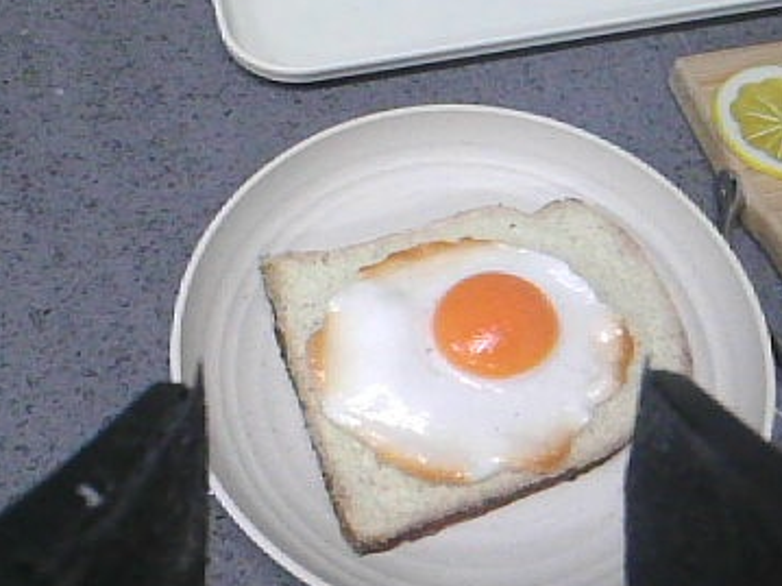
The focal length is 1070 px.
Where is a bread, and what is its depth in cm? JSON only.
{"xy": [391, 506], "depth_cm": 32.4}
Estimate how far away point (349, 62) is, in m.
0.44
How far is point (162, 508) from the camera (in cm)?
9.3
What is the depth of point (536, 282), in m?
0.36
